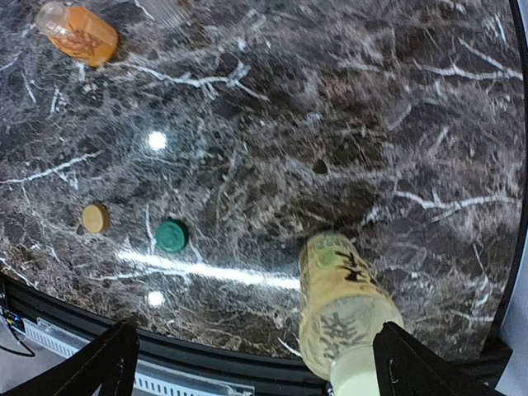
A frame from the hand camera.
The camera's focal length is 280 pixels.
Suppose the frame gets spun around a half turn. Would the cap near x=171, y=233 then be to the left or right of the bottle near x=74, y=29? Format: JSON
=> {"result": "left"}
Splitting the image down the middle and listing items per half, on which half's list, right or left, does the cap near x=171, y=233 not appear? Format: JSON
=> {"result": "right"}
